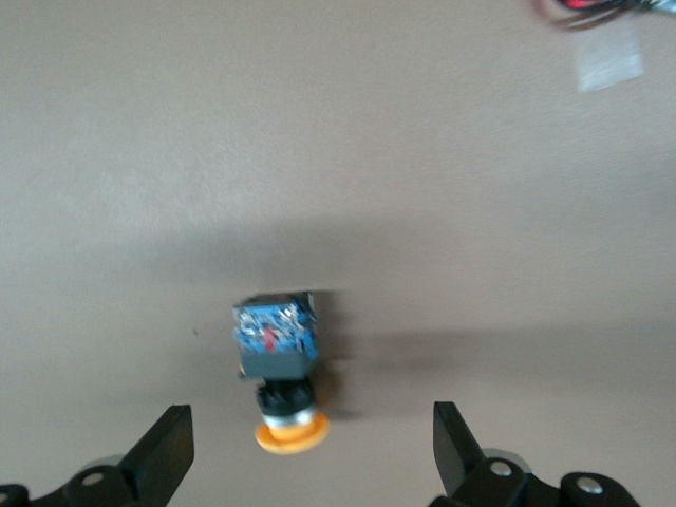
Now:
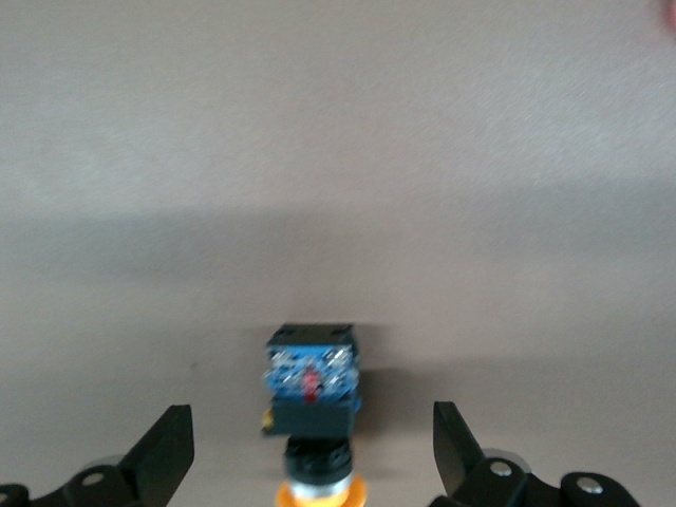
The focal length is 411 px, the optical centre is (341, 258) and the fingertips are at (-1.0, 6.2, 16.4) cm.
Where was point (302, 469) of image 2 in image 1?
[269, 404]
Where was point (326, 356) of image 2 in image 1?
[277, 313]
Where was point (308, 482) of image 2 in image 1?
[275, 414]
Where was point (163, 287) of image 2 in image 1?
[166, 276]
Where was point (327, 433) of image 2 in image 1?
[287, 374]
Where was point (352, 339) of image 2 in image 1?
[305, 301]
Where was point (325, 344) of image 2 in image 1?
[276, 304]
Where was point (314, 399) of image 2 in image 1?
[273, 348]
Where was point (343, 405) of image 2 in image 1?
[297, 351]
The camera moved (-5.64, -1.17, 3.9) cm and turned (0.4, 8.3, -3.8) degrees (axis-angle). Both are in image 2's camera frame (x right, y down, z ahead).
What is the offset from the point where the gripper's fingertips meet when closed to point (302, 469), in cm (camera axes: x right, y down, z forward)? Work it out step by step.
In image 1: (269, 404)
Lens distortion: small
With the camera's turn undone = (269, 404) rotated by (-0.4, -8.3, 3.8) degrees = (195, 406)
Parallax in x = 195 - 302 = -107 px
Pixels from centre = 195 - 341 = -146 px
Depth = (focal length * move right - pixels from centre * move ahead) / parallax = (411 * (-5.64) - (-146) * 3.9) / (-107) = (-2318.04 - (-569.4)) / (-107) = -1748.64 / (-107) = 16.3 cm
Right of the camera = (x - centre x) * depth / focal length = (302 - 341) * 16.3 / 411 = -1.5 cm
Down from the camera = (y - centre y) * depth / focal length = (469 - 258) * 16.3 / 411 = 8.4 cm
From the fingertips = (right, down, depth) - fingertips = (-1.5, 8.4, 16.3) - (-1.0, 6.2, 16.4) = (-0.5, 2.2, -0.1) cm
Between the fingers? no
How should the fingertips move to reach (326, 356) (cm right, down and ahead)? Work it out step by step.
In image 1: (277, 313)
Lens distortion: small
With the camera's turn undone = (277, 313) rotated by (-0.4, -8.3, 3.8) degrees = (210, 311)
Parallax in x = 210 - 326 = -116 px
Pixels from centre = 210 - 341 = -131 px
Depth = (focal length * move right - pixels from centre * move ahead) / parallax = (411 * (-5.64) - (-131) * 3.9) / (-116) = (-2318.04 - (-510.9)) / (-116) = -1807.14 / (-116) = 15.6 cm
Right of the camera = (x - centre x) * depth / focal length = (326 - 341) * 15.6 / 411 = -0.6 cm
Down from the camera = (y - centre y) * depth / focal length = (356 - 258) * 15.6 / 411 = 3.7 cm
From the fingertips = (right, down, depth) - fingertips = (-0.6, 3.7, 15.6) - (-1.0, 6.2, 16.4) = (0.4, -2.5, -0.8) cm
Between the fingers? no
